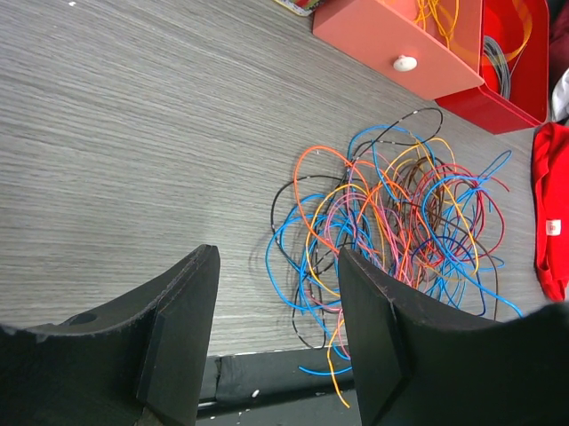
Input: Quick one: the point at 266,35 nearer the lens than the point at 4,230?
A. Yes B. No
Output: B
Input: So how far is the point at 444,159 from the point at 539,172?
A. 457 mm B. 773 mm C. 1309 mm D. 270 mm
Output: D
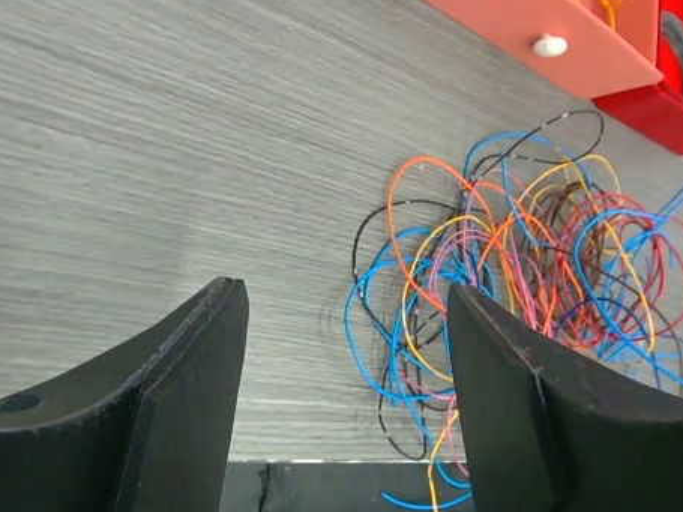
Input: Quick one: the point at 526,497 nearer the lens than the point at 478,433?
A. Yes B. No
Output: A
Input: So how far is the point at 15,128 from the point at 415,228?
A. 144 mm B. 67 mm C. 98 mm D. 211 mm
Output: D
